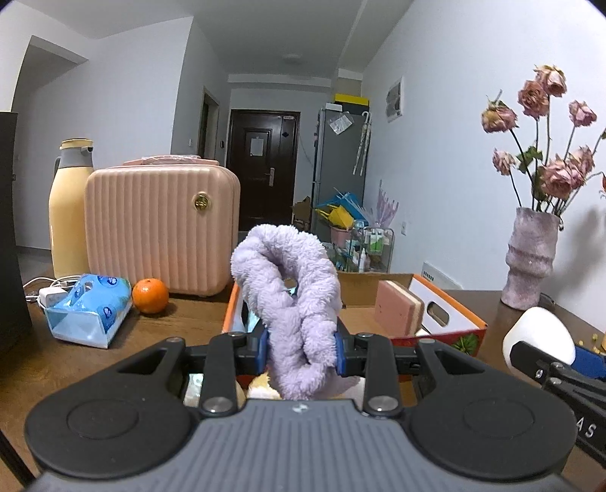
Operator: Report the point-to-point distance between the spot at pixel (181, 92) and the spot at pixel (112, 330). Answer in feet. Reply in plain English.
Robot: Straight-line distance, the spot at pixel (181, 92) to the spot at pixel (112, 330): 9.1ft.
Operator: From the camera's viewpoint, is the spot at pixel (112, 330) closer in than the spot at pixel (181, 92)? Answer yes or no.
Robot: yes
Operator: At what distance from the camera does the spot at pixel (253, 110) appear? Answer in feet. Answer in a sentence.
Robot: The distance from the camera to the spot at pixel (253, 110) comes out to 14.1ft.
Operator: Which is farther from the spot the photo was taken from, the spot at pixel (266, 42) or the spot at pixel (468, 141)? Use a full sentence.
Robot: Comparing the spot at pixel (266, 42) with the spot at pixel (468, 141), the object at greater depth is the spot at pixel (266, 42).
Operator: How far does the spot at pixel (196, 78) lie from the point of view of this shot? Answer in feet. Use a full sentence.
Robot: The spot at pixel (196, 78) lies at roughly 8.6ft from the camera.
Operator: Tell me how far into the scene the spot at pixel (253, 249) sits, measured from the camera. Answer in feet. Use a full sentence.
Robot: Measured from the camera, the spot at pixel (253, 249) is 0.5ft away.
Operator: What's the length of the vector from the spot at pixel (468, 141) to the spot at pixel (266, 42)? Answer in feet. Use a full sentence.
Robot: The 3D distance between the spot at pixel (468, 141) and the spot at pixel (266, 42) comes to 9.6ft.
